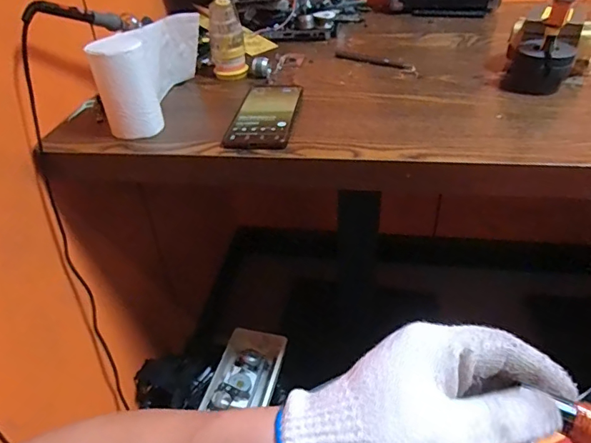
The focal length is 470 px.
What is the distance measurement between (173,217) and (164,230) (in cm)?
3.0

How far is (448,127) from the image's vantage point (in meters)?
0.534

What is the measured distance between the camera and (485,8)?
882mm

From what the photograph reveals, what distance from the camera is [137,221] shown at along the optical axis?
2.572ft

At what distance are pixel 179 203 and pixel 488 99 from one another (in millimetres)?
588

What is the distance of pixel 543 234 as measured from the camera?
4.034 feet

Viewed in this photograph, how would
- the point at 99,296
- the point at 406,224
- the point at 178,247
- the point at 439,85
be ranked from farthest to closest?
the point at 406,224
the point at 178,247
the point at 99,296
the point at 439,85

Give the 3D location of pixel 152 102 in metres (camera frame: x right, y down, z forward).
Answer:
(-0.165, -0.137, 0.540)

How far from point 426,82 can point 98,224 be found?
50.8 cm

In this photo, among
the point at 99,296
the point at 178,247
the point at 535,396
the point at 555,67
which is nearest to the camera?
the point at 535,396

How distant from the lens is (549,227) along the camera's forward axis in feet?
3.980

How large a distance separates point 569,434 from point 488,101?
43.3 cm

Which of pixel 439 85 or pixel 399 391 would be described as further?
pixel 439 85

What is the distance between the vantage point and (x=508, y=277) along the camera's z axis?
1.337 metres

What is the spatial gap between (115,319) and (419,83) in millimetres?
584

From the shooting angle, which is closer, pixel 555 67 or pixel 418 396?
pixel 418 396

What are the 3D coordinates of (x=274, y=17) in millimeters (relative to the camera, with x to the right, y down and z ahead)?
(-39, -373, 853)

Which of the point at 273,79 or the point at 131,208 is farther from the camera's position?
the point at 131,208

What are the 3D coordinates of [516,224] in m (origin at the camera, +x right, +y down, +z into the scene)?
(0.588, 0.009, 1.243)

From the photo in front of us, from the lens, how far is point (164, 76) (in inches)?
24.56

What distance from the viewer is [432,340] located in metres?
0.262

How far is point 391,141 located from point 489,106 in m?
0.147

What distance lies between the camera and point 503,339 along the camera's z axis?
0.262 m
